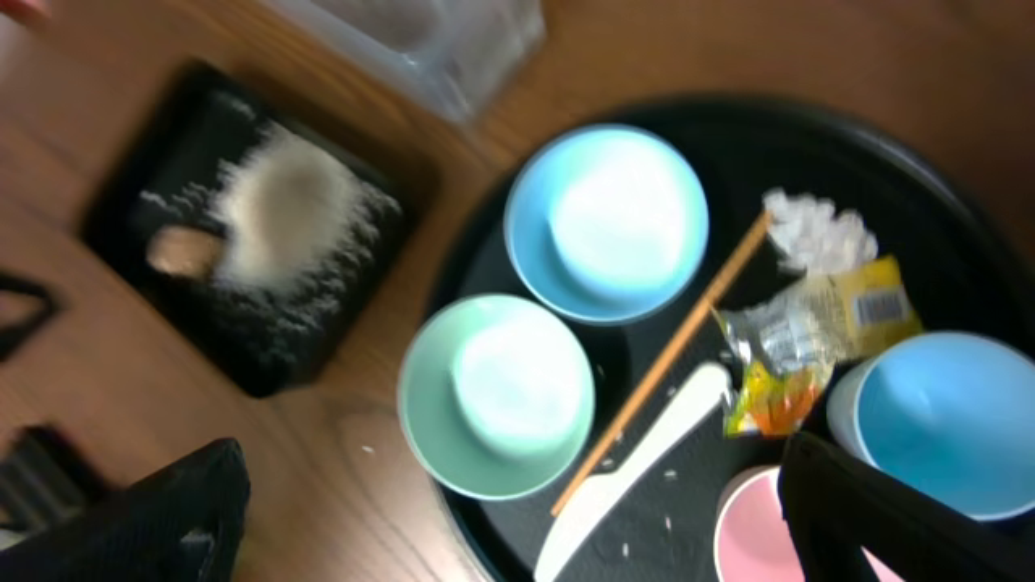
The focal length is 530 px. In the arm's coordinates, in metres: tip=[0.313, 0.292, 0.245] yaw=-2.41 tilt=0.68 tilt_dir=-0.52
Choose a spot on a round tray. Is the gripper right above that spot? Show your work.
Round tray: at (760, 144)
Spot straight below the gripper: (615, 425)
Gap right in the image ≈ 0.103 m
Gap up in the image ≈ 0.182 m
Image right, in the arm's axes = (cos(yaw), sin(yaw)) = (cos(-2.41), sin(-2.41)) = (-0.744, -0.668)
Image up, in the arm's axes = (-sin(yaw), cos(yaw)) = (0.668, -0.744)
Move = gap right × image right + gap up × image up = 0.103 × (-0.744, -0.668) + 0.182 × (0.668, -0.744) = (0.045, -0.204) m
Goal = tip + move = (0.313, 0.292) + (0.045, -0.204) = (0.358, 0.088) m
Length of the move = √(0.045² + (-0.204)²) = 0.209 m
Lined up (within 0.02 m)? 0.209 ≥ 0.02, so no
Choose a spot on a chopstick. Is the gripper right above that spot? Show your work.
Chopstick: at (752, 240)
Spot straight below the gripper: (615, 425)
Gap right in the image ≈ 0.092 m
Gap up in the image ≈ 0.118 m
Image right, in the arm's axes = (cos(yaw), sin(yaw)) = (cos(-2.41), sin(-2.41)) = (-0.744, -0.668)
Image up, in the arm's axes = (-sin(yaw), cos(yaw)) = (0.668, -0.744)
Move = gap right × image right + gap up × image up = 0.092 × (-0.744, -0.668) + 0.118 × (0.668, -0.744) = (0.010, -0.149) m
Goal = tip + move = (0.313, 0.292) + (0.010, -0.149) = (0.323, 0.143) m
Length of the move = √(0.010² + (-0.149)²) = 0.149 m
Lined up (within 0.02 m)? 0.149 ≥ 0.02, so no
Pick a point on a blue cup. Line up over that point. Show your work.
Blue cup: at (932, 406)
Spot straight below the gripper: (615, 425)
Gap right in the image ≈ 0.154 m
Gap up in the image ≈ 0.013 m
Image right, in the arm's axes = (cos(yaw), sin(yaw)) = (cos(-2.41), sin(-2.41)) = (-0.744, -0.668)
Image up, in the arm's axes = (-sin(yaw), cos(yaw)) = (0.668, -0.744)
Move = gap right × image right + gap up × image up = 0.154 × (-0.744, -0.668) + 0.013 × (0.668, -0.744) = (-0.106, -0.113) m
Goal = tip + move = (0.313, 0.292) + (-0.106, -0.113) = (0.207, 0.179) m
Length of the move = √((-0.106)² + (-0.113)²) = 0.155 m
Lined up to begin with (within 0.02 m)? 0.155 ≥ 0.02, so no
